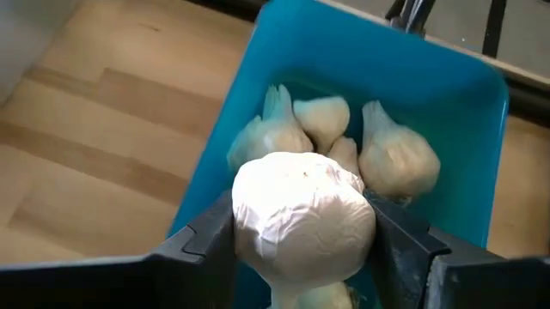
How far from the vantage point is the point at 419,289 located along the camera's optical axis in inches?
2.54

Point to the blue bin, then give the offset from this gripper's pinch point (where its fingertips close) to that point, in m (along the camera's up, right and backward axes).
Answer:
(447, 112), offset (0.044, 0.089, -0.056)

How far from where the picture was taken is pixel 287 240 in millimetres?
76

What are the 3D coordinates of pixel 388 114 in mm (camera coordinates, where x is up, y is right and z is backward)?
(27, 73, -188)

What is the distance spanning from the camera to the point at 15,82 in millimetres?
180

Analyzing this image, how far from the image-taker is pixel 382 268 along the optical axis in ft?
0.268

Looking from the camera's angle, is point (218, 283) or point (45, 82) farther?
point (45, 82)

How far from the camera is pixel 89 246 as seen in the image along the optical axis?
0.540ft

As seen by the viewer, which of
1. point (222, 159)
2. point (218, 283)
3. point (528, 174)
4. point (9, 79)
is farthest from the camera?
point (528, 174)

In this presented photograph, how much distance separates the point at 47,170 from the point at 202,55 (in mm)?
123

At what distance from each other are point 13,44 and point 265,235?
0.201 meters

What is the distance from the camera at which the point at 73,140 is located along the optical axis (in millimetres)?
177

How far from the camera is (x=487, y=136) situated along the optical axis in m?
0.139

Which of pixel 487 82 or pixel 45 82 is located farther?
pixel 45 82

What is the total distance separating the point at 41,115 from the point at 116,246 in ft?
0.325

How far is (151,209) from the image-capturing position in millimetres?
173

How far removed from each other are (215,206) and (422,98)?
0.146m

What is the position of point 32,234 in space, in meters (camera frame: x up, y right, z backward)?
(-0.047, -0.146, -0.163)
